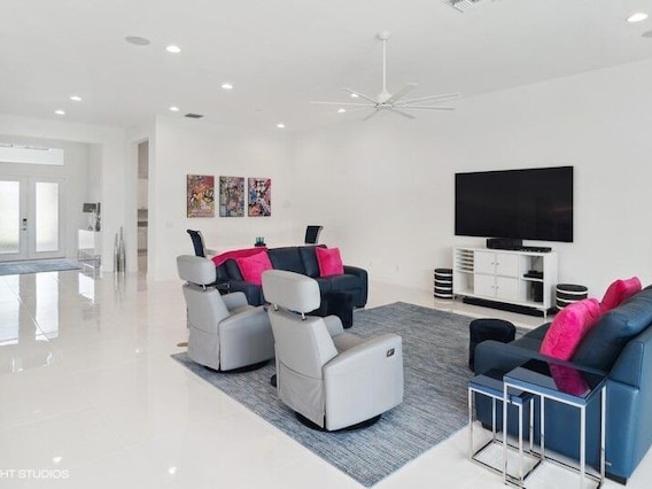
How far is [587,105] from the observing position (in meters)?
5.85

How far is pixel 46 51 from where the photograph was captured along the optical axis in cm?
535

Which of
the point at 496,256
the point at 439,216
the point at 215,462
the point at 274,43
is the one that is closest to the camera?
the point at 215,462

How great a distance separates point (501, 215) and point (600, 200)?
1.38 metres

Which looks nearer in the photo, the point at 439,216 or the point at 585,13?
the point at 585,13

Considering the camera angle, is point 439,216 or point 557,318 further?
point 439,216

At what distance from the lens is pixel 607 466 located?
2417 mm

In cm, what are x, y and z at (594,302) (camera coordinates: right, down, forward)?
(178, 38, 298)

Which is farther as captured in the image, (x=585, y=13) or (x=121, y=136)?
(x=121, y=136)

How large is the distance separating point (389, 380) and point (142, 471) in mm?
1565

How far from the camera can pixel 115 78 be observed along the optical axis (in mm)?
6409

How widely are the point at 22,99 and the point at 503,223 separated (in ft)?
26.3

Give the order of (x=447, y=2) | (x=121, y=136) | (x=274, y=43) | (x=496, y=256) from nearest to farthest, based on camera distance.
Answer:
(x=447, y=2)
(x=274, y=43)
(x=496, y=256)
(x=121, y=136)

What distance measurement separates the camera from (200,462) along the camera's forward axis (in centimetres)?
263

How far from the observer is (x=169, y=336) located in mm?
5131

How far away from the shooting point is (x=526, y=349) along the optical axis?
120 inches

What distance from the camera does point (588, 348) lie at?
2.60m

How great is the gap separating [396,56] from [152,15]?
2667mm

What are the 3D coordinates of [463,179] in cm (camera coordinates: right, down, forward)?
(221, -104, 729)

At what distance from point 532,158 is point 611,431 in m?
4.86

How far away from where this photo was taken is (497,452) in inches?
107

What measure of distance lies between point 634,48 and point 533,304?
3.26 metres

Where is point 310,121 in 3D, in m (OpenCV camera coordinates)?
(-0.31, -2.52, 9.33)
